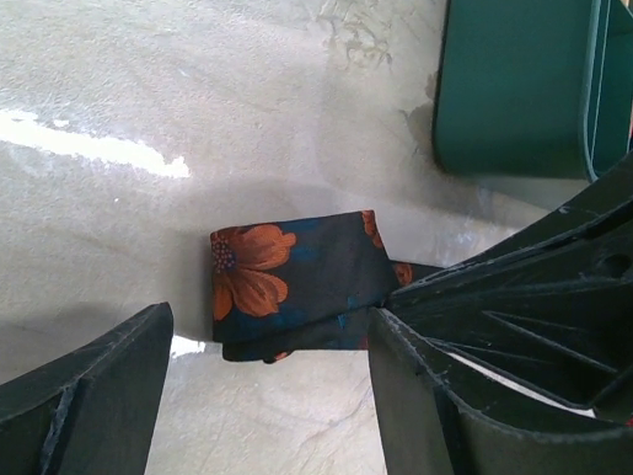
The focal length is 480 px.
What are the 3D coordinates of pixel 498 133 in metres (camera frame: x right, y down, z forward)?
(0.091, -0.052, 0.245)

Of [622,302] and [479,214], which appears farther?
[479,214]

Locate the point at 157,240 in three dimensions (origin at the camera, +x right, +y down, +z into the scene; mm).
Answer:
(-57, 1, 171)

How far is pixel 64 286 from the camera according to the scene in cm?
15.0

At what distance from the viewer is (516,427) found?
0.204ft

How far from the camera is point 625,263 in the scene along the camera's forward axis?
146 millimetres

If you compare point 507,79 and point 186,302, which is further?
point 507,79

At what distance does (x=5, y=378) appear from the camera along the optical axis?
0.140 metres

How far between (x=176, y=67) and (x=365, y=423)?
20.0cm

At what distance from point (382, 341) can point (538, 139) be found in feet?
0.506

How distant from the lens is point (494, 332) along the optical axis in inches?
7.08

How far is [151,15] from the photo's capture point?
0.163m

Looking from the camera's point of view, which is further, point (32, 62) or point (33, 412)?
point (32, 62)

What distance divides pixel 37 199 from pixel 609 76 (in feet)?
1.106

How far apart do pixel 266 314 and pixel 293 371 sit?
72mm

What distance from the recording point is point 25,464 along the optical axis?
0.213ft

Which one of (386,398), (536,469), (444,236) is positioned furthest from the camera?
(444,236)

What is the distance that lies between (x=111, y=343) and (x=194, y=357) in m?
0.083

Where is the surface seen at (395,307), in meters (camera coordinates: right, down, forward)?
(0.030, 0.026, 0.184)

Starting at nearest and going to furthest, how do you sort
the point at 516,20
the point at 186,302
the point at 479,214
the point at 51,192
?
the point at 51,192 < the point at 186,302 < the point at 516,20 < the point at 479,214

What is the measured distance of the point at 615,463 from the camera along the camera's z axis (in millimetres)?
43

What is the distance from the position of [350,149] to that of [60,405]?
0.604 feet

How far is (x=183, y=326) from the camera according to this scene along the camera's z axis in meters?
0.180
